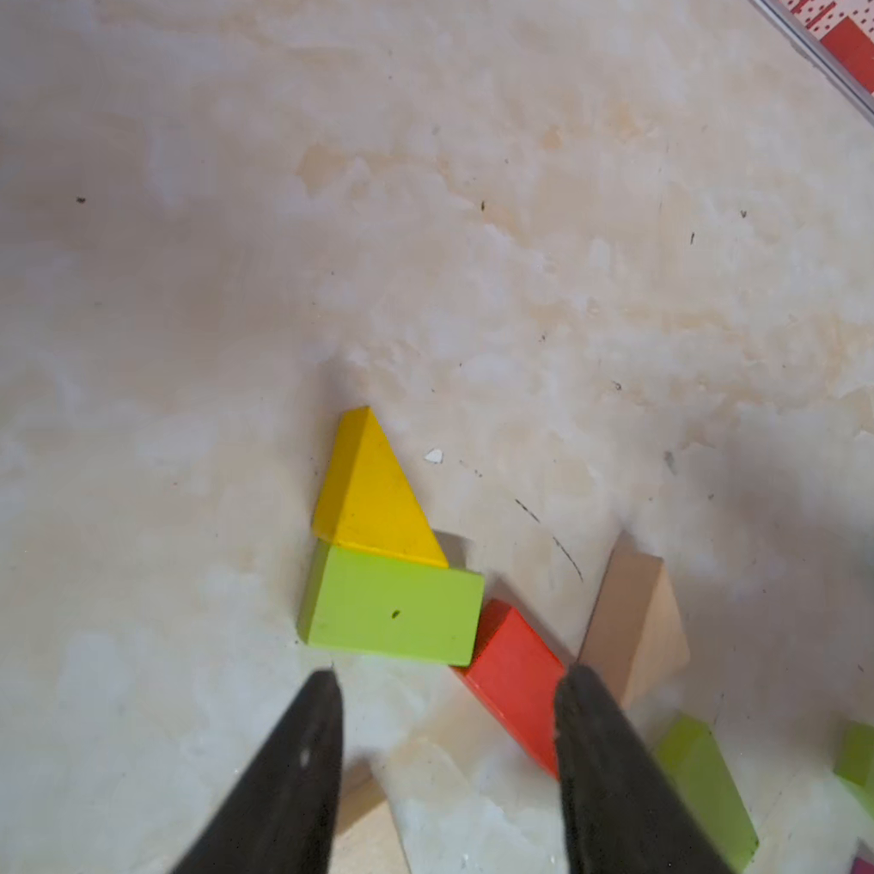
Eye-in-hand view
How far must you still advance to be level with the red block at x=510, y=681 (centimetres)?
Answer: approximately 7.8 cm
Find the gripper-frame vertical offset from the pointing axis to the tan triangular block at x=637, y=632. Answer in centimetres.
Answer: down by 10.0 cm
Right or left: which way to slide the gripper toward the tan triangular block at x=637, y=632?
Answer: right
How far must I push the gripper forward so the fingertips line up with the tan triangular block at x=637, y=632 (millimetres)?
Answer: approximately 99 mm
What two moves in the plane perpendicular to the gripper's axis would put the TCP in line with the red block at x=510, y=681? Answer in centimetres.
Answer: right by 2.3 cm, down by 9.9 cm
